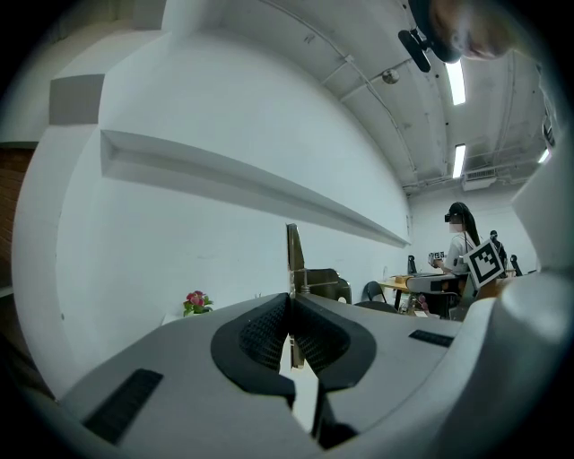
[request] Determine whether the surface at 343,159 or the surface at 224,281 is closer to the camera.
[reply] surface at 224,281
[request] quick check: the surface at 183,298 or the surface at 376,264 closer to cam?
[reply] surface at 183,298
[request] Looking at this photo, what's the depth of the surface at 212,304? In cm, please.
[reply] 58.2
[request] how far is the surface at 182,127 from the surface at 343,270 in real life
In cm, please.
[reply] 155.5
[request] Need depth of the surface at 343,270 from the camera. In cm, please.
[reply] 124.1
